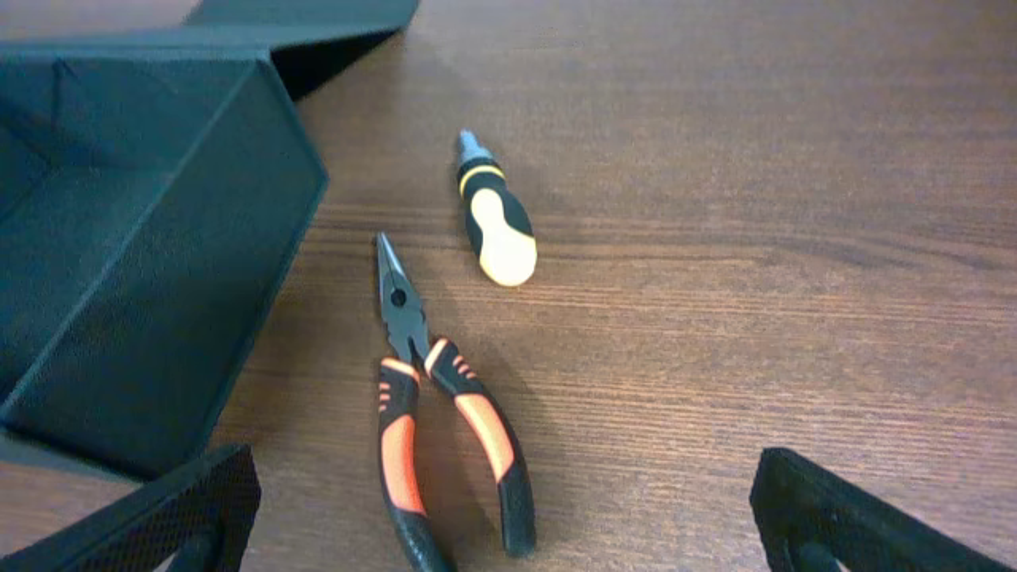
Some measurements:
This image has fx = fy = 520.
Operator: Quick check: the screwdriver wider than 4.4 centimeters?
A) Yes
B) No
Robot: B
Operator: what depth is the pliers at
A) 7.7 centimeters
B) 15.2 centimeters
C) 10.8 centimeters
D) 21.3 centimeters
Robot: D
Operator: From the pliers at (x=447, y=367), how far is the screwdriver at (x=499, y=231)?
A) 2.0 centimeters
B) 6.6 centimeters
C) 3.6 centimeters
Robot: B
